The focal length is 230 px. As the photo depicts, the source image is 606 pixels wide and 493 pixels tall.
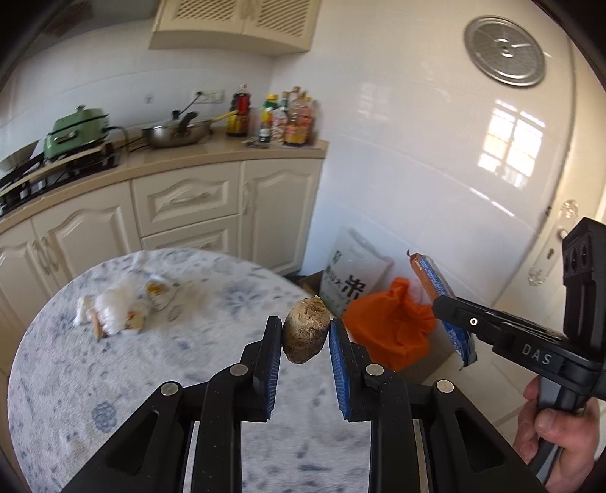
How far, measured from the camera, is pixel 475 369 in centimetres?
57.2

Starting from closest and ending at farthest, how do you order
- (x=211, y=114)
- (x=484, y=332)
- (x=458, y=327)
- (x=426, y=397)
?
(x=426, y=397)
(x=484, y=332)
(x=458, y=327)
(x=211, y=114)

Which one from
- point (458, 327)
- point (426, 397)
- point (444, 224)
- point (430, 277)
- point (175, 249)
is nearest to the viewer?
point (426, 397)

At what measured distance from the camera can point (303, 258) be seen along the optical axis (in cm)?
135.9

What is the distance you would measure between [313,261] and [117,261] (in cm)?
103.5

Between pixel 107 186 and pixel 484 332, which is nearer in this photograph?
pixel 484 332

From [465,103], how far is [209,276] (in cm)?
84.9

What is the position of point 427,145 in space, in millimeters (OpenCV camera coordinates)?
(416, -401, 644)

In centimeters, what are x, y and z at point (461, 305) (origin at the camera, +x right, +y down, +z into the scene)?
(11.7, 2.9, 14.6)

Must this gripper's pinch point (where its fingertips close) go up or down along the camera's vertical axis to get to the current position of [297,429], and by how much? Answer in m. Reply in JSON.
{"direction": "down", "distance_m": 0.137}

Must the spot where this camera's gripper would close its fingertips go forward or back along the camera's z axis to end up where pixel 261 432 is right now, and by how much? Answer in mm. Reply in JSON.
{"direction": "forward", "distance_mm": 66}

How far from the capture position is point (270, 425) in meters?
0.204

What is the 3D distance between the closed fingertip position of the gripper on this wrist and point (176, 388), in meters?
0.080

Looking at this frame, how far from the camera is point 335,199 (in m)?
1.044

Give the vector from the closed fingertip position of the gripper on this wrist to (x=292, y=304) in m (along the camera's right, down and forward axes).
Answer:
(-0.017, 0.023, 0.217)

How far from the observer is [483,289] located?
0.629 m

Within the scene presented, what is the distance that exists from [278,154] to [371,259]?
54.7 centimetres

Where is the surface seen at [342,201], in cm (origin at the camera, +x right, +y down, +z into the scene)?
(16.9, -28.4, 101.7)

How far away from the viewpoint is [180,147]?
749 millimetres

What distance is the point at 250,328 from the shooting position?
301 mm

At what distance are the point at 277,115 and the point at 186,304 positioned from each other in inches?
35.71

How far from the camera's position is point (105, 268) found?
0.322 metres

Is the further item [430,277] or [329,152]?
[329,152]

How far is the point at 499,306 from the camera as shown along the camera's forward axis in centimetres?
48.9

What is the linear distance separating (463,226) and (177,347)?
0.812m

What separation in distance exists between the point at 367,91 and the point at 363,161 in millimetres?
303

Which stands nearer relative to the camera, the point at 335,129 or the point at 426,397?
the point at 426,397
